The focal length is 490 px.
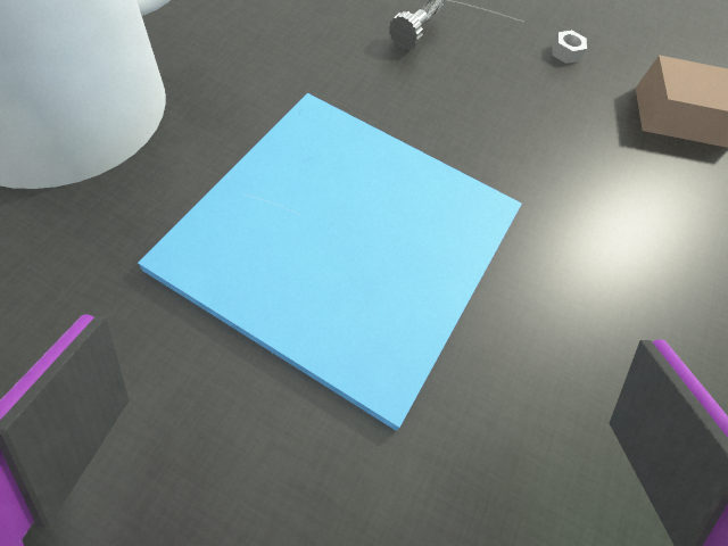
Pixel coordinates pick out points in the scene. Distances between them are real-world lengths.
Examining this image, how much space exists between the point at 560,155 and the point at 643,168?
0.111ft

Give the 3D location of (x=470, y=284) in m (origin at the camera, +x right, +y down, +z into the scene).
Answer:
(0.034, 0.004, 0.155)

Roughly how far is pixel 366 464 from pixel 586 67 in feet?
0.65

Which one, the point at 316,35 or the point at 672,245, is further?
the point at 316,35

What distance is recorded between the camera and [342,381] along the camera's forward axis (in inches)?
5.37

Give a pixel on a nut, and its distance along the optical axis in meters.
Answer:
(569, 47), 0.216 meters

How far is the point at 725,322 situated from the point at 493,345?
0.270 ft

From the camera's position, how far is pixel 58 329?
14.0 centimetres

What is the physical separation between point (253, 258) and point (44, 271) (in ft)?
0.20

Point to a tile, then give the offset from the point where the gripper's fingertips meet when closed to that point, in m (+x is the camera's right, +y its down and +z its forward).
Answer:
[339,254], offset (-0.009, -0.026, 0.056)

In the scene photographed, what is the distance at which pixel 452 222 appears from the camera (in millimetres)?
166

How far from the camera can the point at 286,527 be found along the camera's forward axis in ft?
0.40

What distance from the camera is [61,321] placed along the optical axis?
0.464 feet

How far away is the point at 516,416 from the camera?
14.2 centimetres

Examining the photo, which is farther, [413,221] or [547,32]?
[547,32]

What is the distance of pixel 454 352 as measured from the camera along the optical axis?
0.490ft

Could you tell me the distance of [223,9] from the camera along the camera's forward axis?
215mm

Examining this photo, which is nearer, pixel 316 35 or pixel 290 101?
pixel 290 101

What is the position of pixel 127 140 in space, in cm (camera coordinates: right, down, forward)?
(-8.0, -4.5, 16.7)

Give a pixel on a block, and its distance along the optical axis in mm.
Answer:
(685, 100), 191 mm

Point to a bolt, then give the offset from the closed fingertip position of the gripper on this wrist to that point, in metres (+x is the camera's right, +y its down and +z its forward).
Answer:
[411,24], offset (0.019, -0.123, 0.103)
